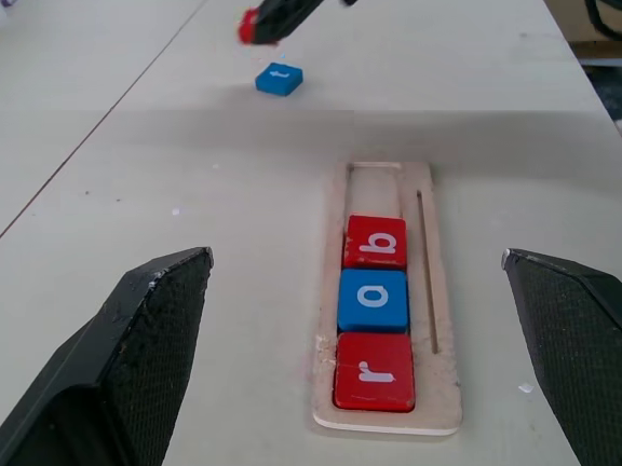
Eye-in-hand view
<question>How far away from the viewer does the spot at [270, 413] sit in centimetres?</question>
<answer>17.0 centimetres</answer>
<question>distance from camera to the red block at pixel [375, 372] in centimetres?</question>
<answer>17.1 centimetres</answer>
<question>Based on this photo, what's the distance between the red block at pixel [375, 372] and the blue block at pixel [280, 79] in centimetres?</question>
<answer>25.6 centimetres</answer>
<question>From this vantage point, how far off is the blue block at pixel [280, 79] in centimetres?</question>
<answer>34.3 centimetres</answer>
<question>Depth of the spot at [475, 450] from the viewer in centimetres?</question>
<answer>15.6 centimetres</answer>
